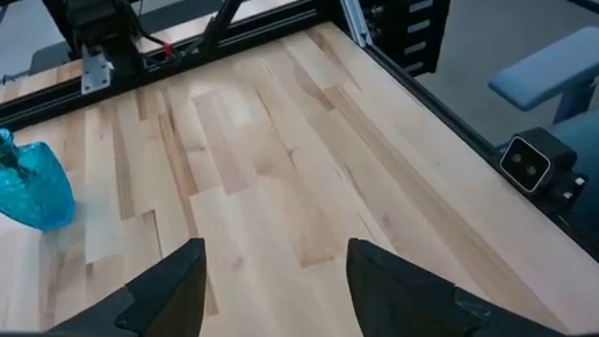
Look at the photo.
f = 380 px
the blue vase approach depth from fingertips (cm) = 28.9
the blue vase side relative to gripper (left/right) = left
